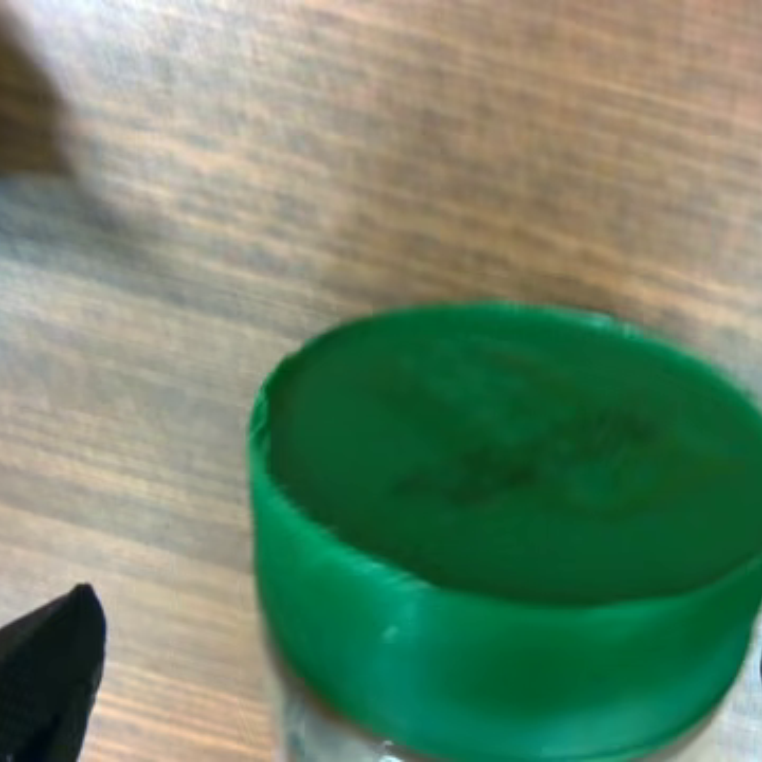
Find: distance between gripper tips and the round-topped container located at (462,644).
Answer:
9 millimeters
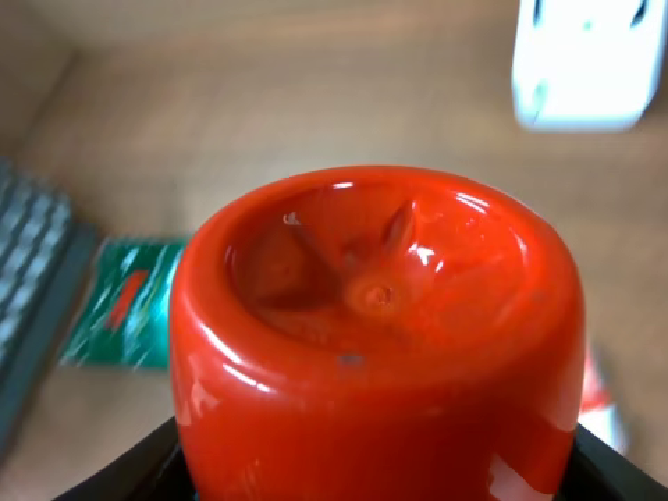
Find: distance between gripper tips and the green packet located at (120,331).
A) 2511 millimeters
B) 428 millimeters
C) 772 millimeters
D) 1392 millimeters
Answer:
B
